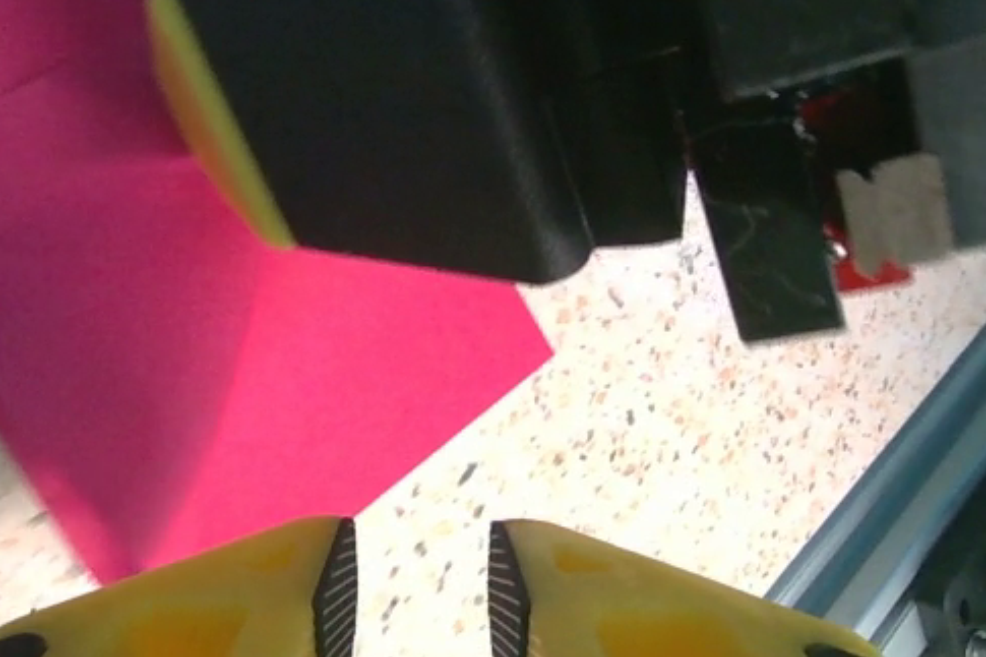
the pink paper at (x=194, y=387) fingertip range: 0.058 meters.
